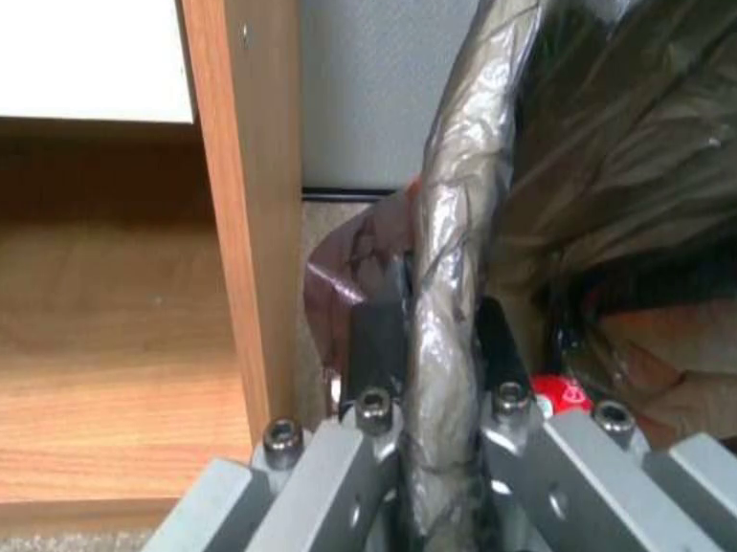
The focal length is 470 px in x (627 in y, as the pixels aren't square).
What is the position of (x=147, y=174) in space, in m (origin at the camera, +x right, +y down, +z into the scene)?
(-0.215, -0.074, 0.465)

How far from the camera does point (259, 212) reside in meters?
0.207

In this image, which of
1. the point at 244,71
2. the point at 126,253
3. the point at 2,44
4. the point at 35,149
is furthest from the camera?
the point at 35,149

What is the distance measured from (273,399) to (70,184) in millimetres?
316

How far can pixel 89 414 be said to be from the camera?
32.4 centimetres

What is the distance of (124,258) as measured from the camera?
403 millimetres

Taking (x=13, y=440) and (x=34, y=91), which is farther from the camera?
(x=13, y=440)

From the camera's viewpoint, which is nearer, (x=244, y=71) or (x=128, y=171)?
(x=244, y=71)

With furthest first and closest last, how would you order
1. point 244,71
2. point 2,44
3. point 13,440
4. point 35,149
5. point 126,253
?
1. point 35,149
2. point 126,253
3. point 13,440
4. point 244,71
5. point 2,44

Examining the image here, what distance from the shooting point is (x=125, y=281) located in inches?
15.35

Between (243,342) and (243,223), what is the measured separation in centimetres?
5.2

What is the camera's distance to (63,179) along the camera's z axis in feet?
1.482

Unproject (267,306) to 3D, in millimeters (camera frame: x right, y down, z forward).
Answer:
(-50, 12, 238)

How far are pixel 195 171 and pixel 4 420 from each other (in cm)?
22.9

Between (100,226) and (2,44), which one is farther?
(100,226)

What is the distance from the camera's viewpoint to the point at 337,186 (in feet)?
1.820

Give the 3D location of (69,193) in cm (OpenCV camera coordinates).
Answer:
(-27.7, -5.7, 44.1)

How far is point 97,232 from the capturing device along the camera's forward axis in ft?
1.370

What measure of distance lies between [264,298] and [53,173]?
35.0 cm

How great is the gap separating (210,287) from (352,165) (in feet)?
0.681

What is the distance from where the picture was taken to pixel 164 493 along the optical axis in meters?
0.299

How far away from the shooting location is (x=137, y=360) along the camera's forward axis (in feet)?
1.149

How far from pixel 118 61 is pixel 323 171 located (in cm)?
40.0
